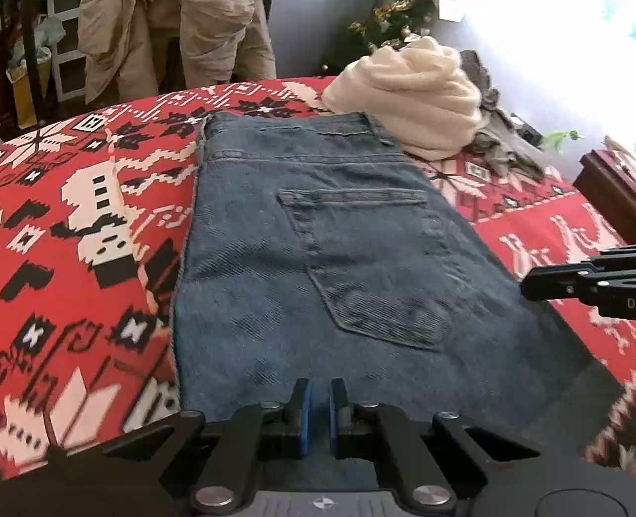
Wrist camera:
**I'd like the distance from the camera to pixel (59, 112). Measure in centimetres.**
approximately 123.8 cm

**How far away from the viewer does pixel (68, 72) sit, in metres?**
approximately 1.257 m

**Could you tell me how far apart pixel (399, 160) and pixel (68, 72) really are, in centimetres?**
approximately 175.3 cm

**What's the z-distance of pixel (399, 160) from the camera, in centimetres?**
approximately 30.3 cm

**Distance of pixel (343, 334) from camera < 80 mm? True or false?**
false

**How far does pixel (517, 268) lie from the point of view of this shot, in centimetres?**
approximately 28.2 cm

